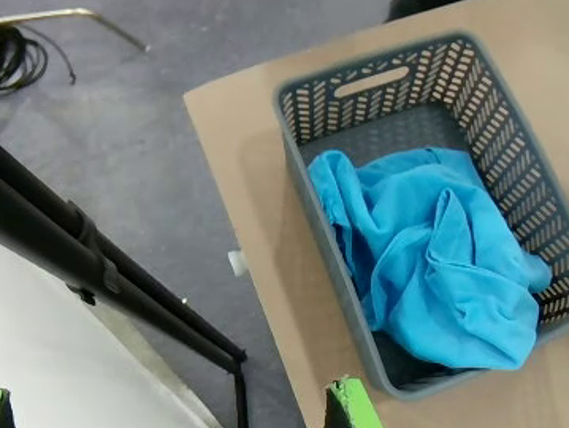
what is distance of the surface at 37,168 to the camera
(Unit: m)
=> 1.607
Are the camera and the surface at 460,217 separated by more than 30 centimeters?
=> Yes.
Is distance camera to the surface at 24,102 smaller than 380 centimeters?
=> Yes.
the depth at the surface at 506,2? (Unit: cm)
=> 71.4
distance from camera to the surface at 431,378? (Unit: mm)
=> 514
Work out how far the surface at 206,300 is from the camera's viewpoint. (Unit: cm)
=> 146.8
